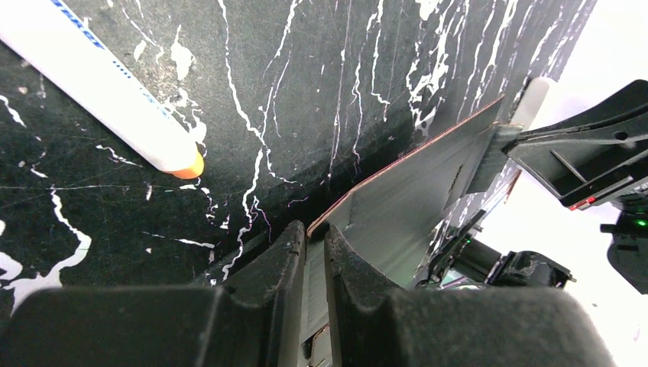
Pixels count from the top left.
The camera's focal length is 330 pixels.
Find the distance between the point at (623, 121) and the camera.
approx. 255 millimeters

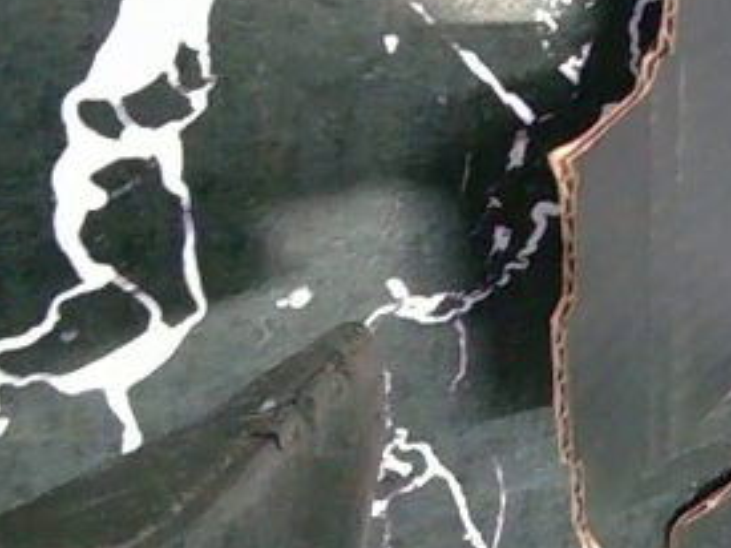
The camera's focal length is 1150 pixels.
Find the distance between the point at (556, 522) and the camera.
approx. 218 millimeters

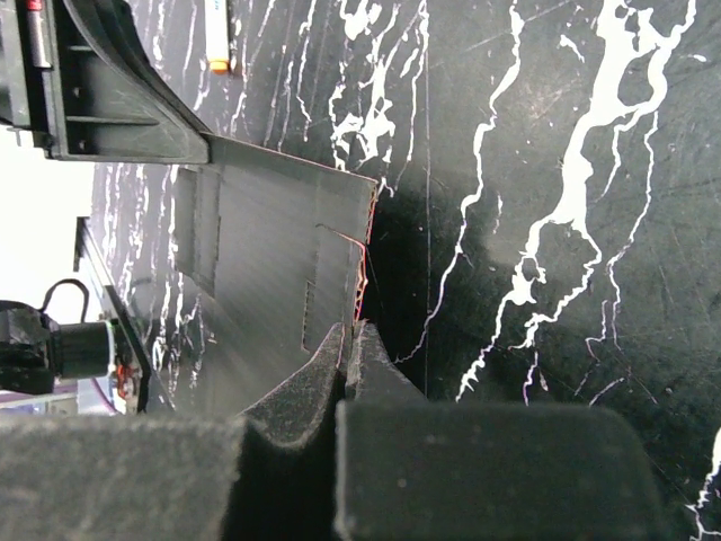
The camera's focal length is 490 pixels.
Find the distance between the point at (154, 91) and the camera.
approx. 290 millimeters

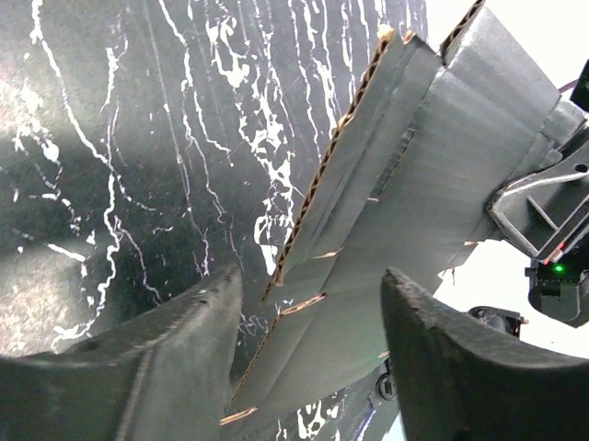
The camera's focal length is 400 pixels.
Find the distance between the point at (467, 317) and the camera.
approx. 90 millimeters

